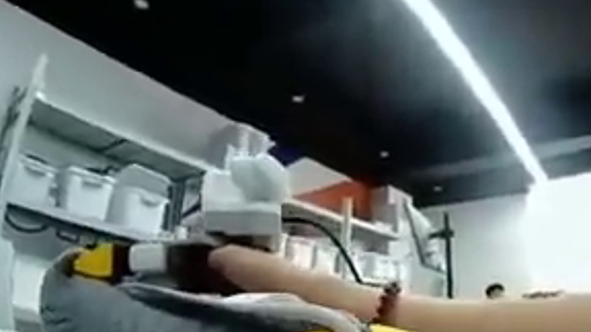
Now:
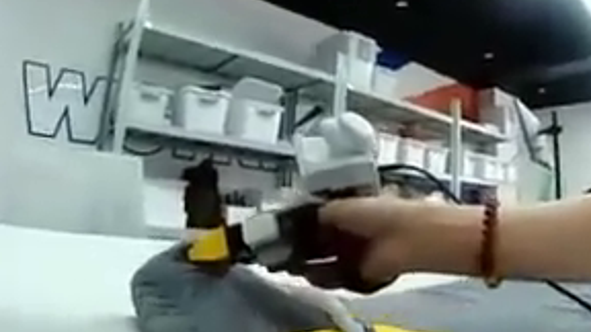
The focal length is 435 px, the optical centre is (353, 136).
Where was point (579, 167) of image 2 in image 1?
[473, 266]
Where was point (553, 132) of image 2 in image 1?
[445, 235]
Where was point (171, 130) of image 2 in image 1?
[53, 210]
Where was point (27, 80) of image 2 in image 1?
out of view
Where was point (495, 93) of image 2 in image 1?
[389, 190]
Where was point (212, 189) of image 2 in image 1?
hidden
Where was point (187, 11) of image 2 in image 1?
[82, 85]
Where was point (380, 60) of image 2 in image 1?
[272, 154]
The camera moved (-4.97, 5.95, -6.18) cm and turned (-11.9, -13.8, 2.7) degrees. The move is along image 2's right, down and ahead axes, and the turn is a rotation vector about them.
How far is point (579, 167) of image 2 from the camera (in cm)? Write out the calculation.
Same point in image 1: (473, 266)
Lens distortion: too large to triangulate
Depth ≈ 493.6 cm
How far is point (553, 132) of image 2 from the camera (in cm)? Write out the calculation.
Same point in image 1: (445, 235)
Lens distortion: too large to triangulate
Depth ≈ 230.9 cm
